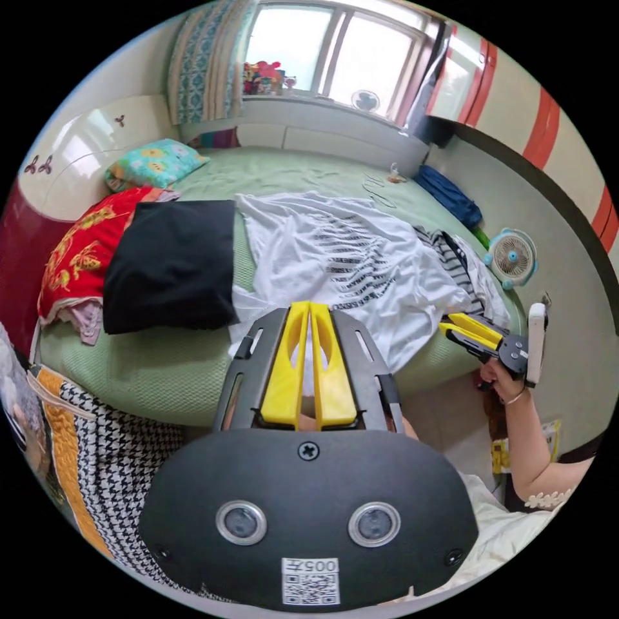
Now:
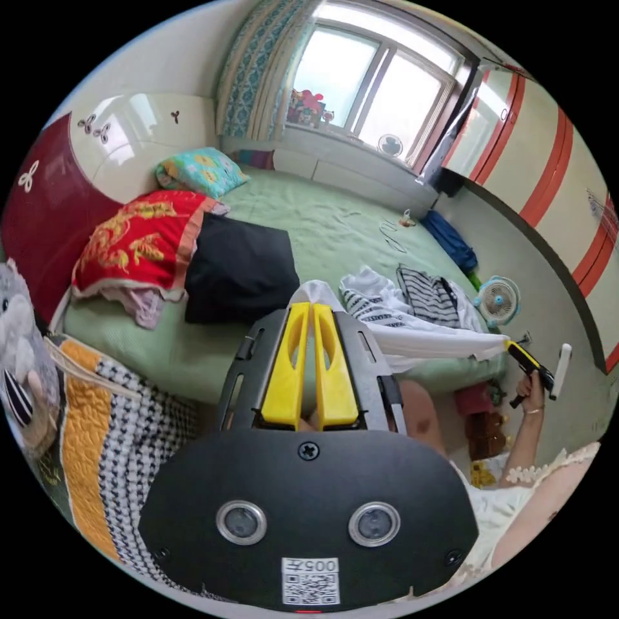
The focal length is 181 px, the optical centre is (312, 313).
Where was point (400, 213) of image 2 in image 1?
[386, 169]
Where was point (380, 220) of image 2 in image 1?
[363, 177]
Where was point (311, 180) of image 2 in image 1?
[281, 149]
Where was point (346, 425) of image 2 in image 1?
on the gripper
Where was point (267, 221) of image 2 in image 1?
[219, 197]
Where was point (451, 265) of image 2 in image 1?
[453, 221]
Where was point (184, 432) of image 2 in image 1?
[155, 446]
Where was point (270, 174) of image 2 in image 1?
[234, 151]
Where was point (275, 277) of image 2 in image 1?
[197, 257]
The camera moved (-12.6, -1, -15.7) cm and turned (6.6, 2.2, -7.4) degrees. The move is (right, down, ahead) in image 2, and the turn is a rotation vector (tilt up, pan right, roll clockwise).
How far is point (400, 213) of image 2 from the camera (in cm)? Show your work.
In image 1: (386, 169)
Lens distortion: too large to triangulate
Estimated depth ≈ 165.7 cm
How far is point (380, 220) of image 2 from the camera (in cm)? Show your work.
In image 1: (363, 177)
Lens distortion: too large to triangulate
Estimated depth ≈ 129.8 cm
